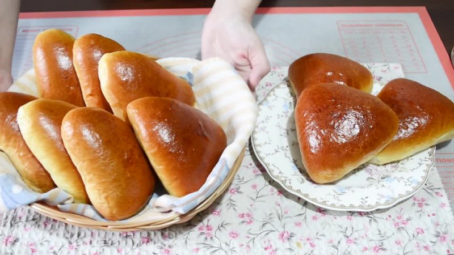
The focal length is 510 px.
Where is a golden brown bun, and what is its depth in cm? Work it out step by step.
Position in the image: (108, 161)
Endpoints: (78, 108), (136, 212)
Apparent size = sqrt((136 - 78)^2 + (212 - 108)^2) = 119 px
Actual size ≈ 11.9 cm
Depth = focal length * actual size / apparent size = 510 * 11.9 / 119 = 51.0 cm
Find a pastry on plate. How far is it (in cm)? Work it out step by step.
Position in the image: (341, 130)
Endpoints: (300, 150), (387, 106)
Apparent size = sqrt((387 - 300)^2 + (150 - 106)^2) = 97 px
Actual size ≈ 11.1 cm
Depth = focal length * actual size / apparent size = 510 * 11.1 / 97 = 58.4 cm
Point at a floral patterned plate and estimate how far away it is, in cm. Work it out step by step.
Position in the image: (343, 190)
Endpoints: (253, 132), (408, 197)
Apparent size = sqrt((408 - 253)^2 + (197 - 132)^2) = 168 px
Actual size ≈ 20.0 cm
Depth = focal length * actual size / apparent size = 510 * 20.0 / 168 = 60.7 cm
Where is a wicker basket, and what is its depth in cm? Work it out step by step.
Position in the image: (138, 225)
Endpoints: (34, 209), (230, 182)
Apparent size = sqrt((230 - 34)^2 + (209 - 182)^2) = 198 px
Actual size ≈ 20.1 cm
Depth = focal length * actual size / apparent size = 510 * 20.1 / 198 = 51.8 cm
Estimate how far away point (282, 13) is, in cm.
85.7
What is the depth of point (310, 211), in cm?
60.4
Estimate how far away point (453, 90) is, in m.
0.741
